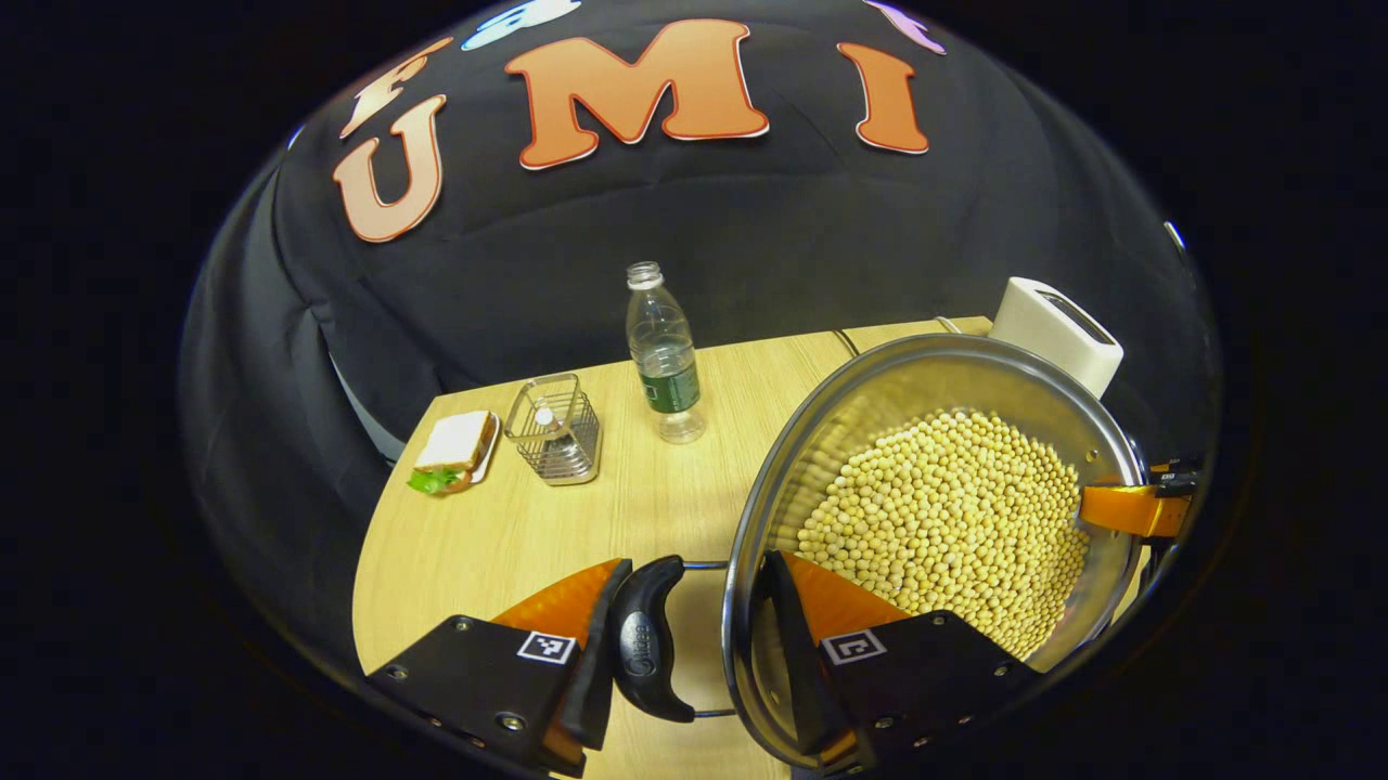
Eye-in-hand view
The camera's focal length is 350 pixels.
Operator: Give me the direct distance from the bottle at (x=657, y=326) to the curved black side handle at (x=638, y=626). Measure in centimetres. Digits only.
Robot: 25.5
Operator: Width across the bottle, please. Measure in centimetres. Digits only.
Robot: 5.5
